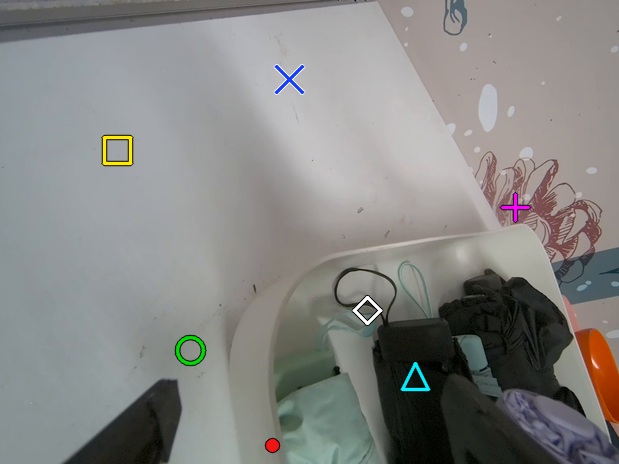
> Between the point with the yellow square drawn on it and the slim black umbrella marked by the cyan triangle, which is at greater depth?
the slim black umbrella marked by the cyan triangle
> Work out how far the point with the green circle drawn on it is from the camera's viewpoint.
16.6cm
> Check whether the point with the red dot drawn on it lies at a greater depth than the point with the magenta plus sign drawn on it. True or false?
false
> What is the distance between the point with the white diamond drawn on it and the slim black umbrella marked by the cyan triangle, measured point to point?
6.0cm
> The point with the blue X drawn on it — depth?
27.4cm
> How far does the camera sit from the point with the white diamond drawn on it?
24.8cm
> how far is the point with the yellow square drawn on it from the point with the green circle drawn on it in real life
12.3cm
